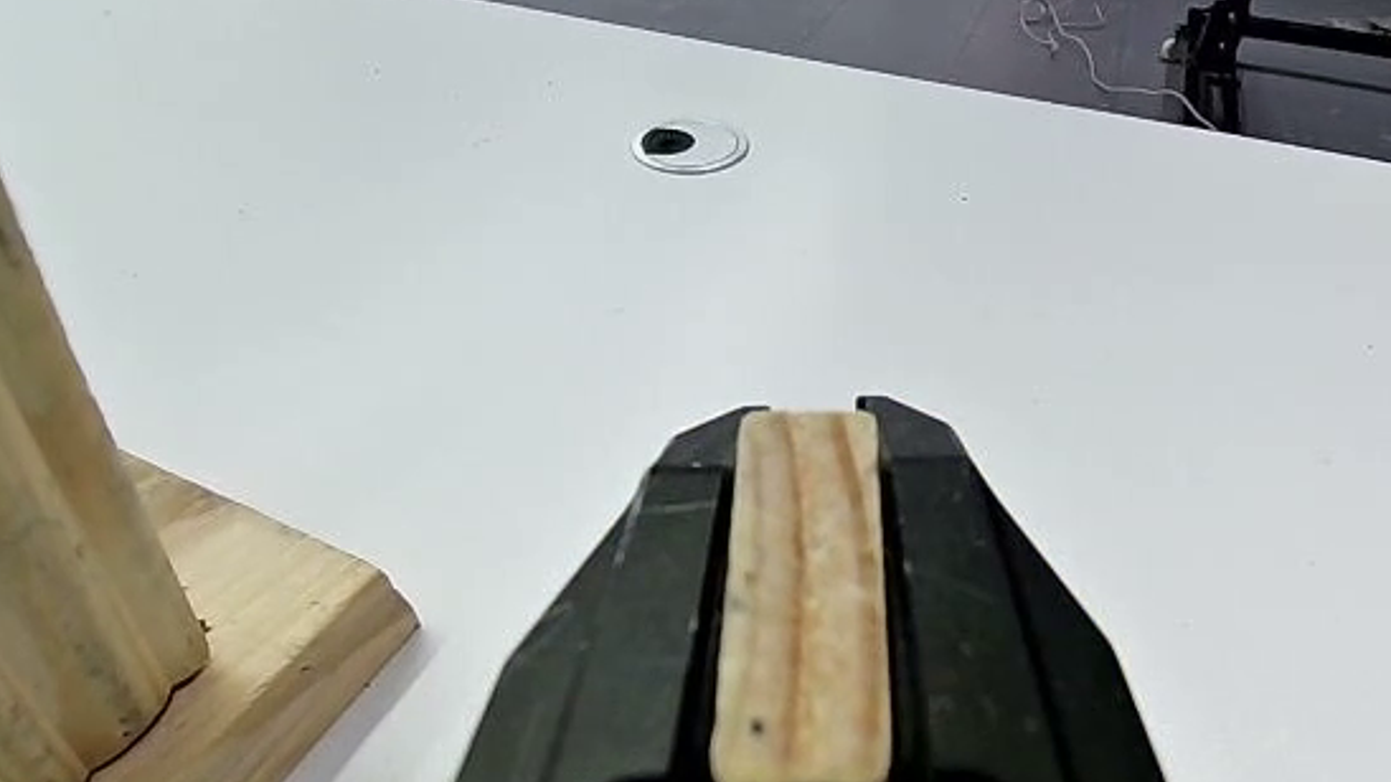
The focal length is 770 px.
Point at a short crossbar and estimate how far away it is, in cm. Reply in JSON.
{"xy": [808, 600], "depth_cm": 6.4}
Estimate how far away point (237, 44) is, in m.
0.418
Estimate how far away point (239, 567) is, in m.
0.167
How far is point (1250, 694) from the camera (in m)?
0.184
